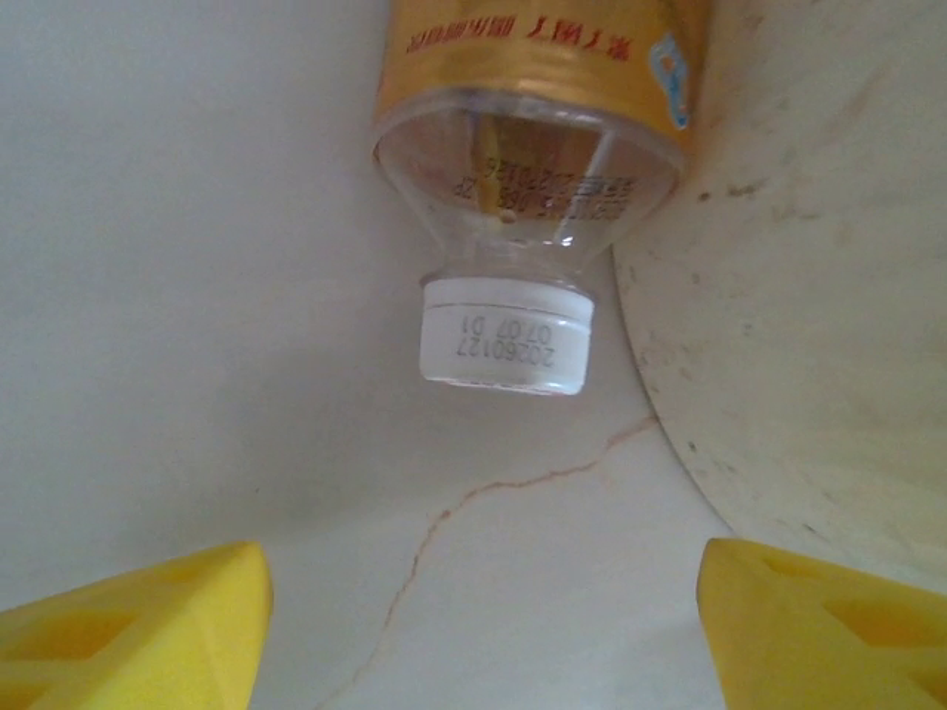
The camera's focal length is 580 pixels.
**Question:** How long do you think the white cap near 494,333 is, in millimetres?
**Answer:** 28 mm

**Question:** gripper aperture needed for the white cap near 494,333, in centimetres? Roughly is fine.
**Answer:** 2 cm

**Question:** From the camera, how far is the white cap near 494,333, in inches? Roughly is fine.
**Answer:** 4 in

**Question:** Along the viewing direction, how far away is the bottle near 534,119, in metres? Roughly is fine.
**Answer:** 0.09 m

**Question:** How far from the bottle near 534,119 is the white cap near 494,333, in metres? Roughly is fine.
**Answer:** 0.03 m

